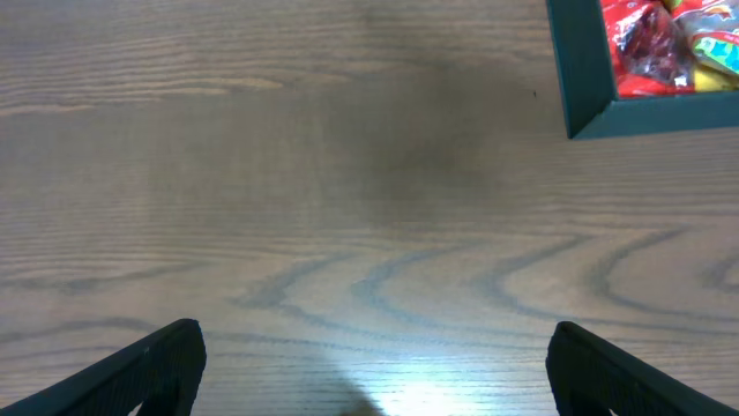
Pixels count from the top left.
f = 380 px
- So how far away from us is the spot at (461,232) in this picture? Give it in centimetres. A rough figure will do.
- 35 centimetres
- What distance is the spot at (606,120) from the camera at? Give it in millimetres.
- 310 millimetres
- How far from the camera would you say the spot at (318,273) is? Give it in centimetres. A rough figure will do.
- 35 centimetres
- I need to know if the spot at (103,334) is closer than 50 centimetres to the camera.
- yes
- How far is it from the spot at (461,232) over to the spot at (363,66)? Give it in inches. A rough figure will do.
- 8 inches
